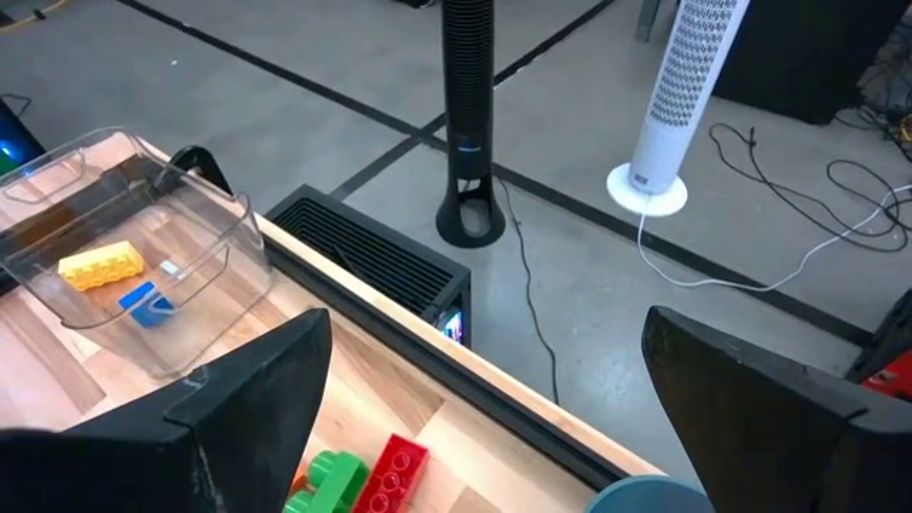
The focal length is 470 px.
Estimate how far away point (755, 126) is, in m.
2.029
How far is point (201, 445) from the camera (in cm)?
5.8
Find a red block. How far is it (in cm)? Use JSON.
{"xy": [394, 478], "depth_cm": 34.0}
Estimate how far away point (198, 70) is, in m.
2.535
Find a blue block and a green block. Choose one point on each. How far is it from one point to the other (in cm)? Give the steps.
Blue block: pixel (153, 312), depth ≈ 36.1 cm
Green block: pixel (337, 472), depth ≈ 33.3 cm
Gap across the image ≈ 18.8 cm
Depth gap = 36.1 - 33.3 = 2.8 cm
Total distance = sqrt(gap across the image^2 + depth gap^2) = sqrt(18.8^2 + 2.8^2) = 19.0 cm
